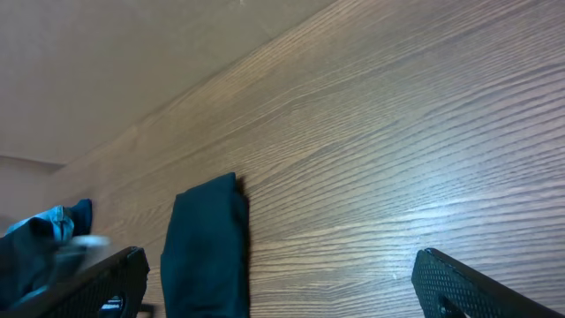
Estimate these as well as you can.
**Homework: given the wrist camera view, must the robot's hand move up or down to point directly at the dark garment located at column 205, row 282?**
Shift down, then it points at the dark garment located at column 205, row 282.

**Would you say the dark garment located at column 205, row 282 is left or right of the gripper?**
Left.

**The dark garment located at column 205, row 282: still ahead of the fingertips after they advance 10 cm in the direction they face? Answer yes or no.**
yes

